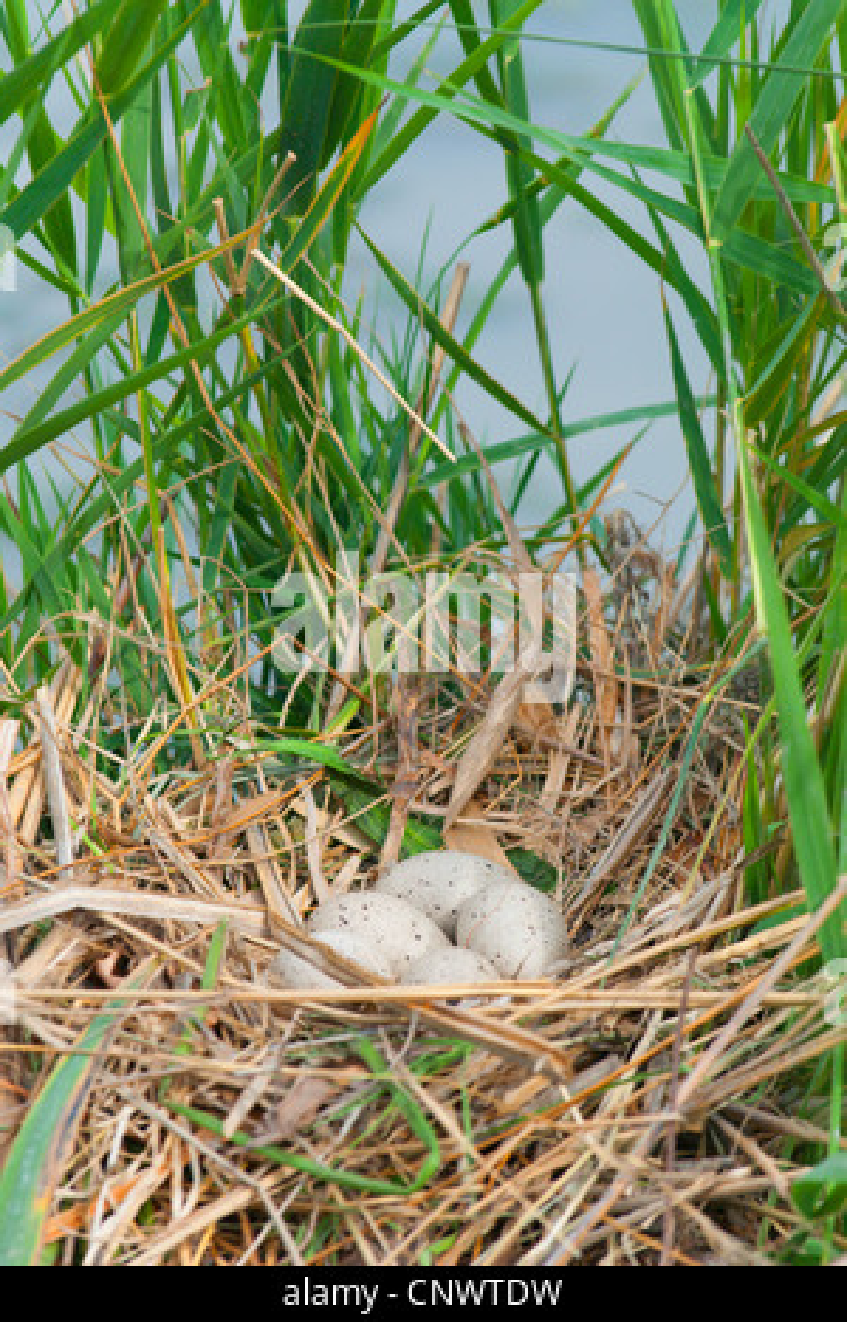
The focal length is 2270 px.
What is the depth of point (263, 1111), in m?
0.669
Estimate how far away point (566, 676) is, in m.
0.894
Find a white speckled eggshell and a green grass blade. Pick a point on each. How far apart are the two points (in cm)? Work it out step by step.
White speckled eggshell: pixel (441, 882), depth ≈ 81.0 cm
Green grass blade: pixel (698, 459), depth ≈ 81.2 cm
Gap across the image ≈ 17.7 cm
Depth gap = 81.2 - 81.0 = 0.2 cm
Total distance = sqrt(gap across the image^2 + depth gap^2) = sqrt(17.7^2 + 0.2^2) = 17.7 cm
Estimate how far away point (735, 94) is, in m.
0.816
